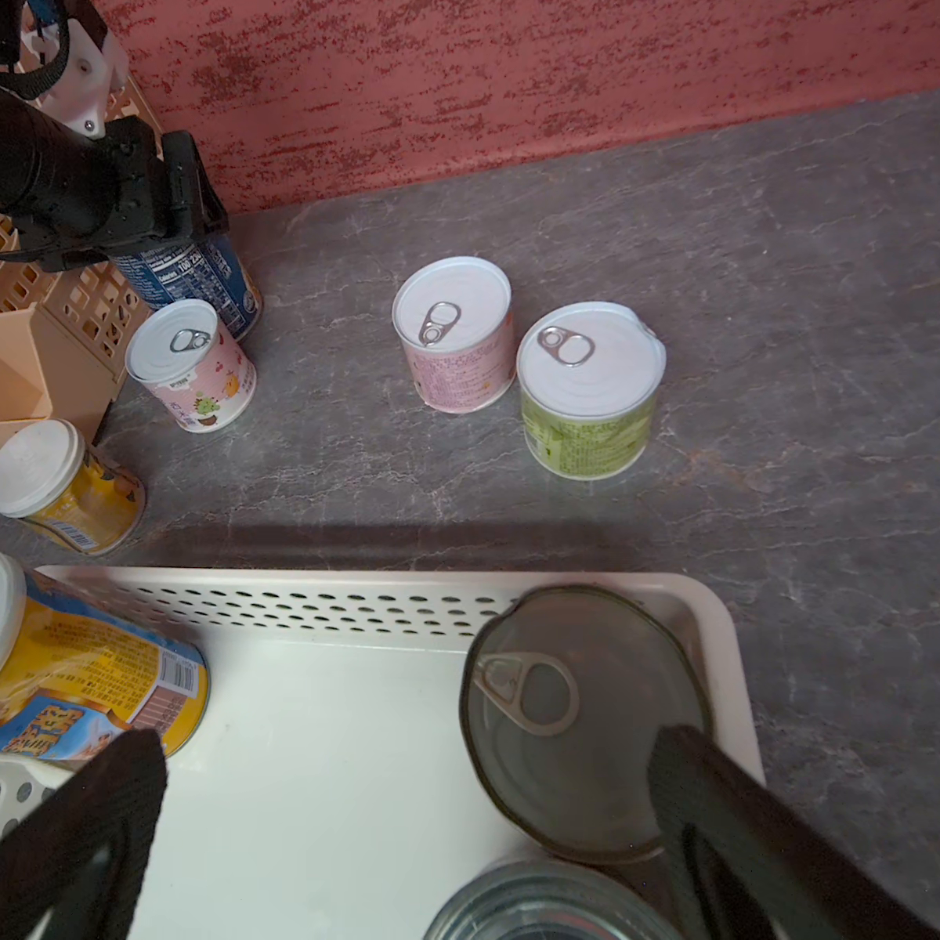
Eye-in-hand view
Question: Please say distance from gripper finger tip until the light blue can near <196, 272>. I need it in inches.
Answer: 15.4 in

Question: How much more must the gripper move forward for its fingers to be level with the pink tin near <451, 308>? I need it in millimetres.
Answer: 275 mm

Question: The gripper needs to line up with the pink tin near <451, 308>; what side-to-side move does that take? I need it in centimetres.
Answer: right 3.1 cm

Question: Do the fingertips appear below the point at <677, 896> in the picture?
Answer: no

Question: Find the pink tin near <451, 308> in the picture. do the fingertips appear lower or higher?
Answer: lower

